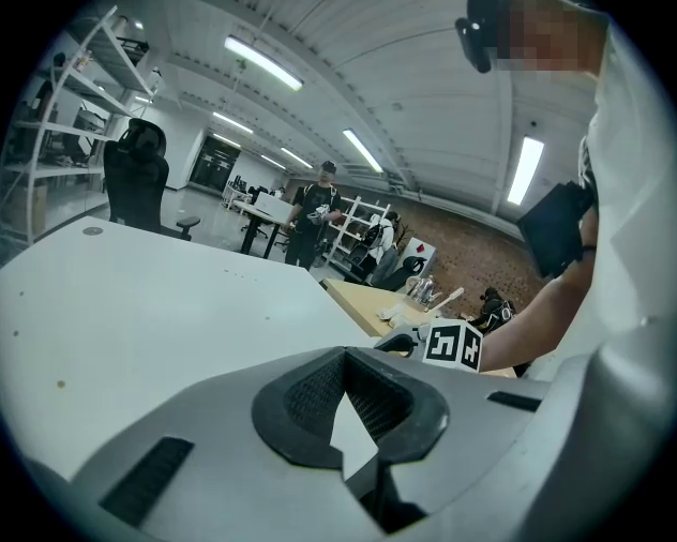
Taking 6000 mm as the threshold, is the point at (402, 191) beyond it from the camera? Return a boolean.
False
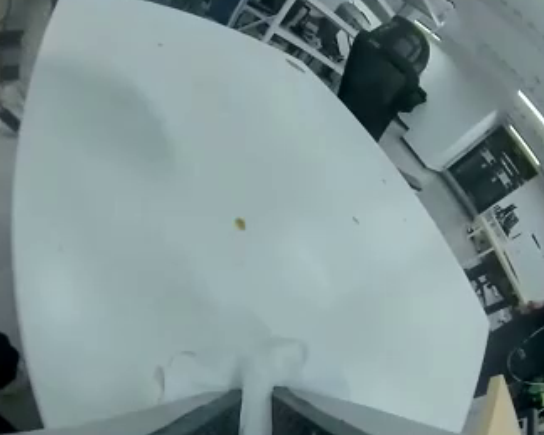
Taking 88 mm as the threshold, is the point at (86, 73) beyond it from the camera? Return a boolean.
True
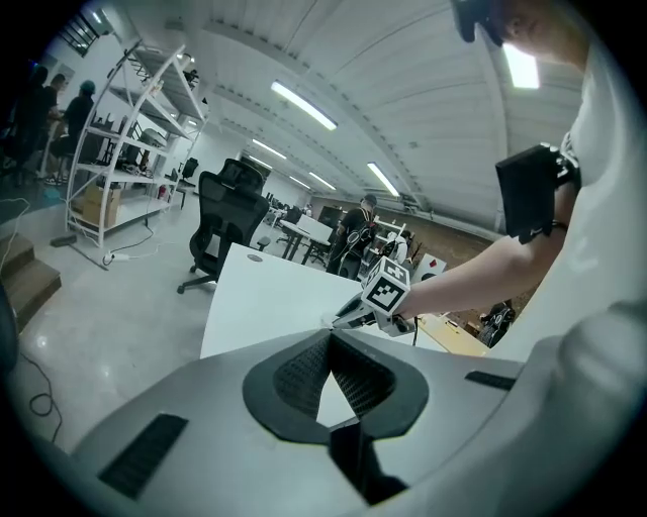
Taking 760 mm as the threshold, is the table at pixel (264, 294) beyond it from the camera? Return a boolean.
False
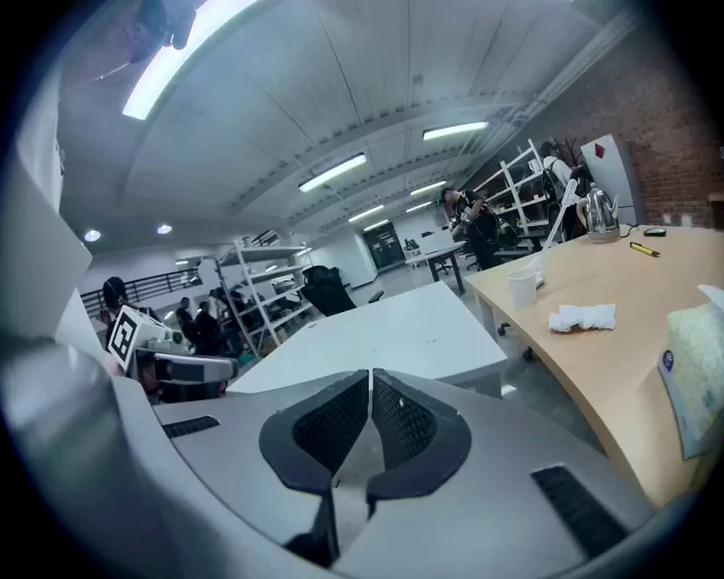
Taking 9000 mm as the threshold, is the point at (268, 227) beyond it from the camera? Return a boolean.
False
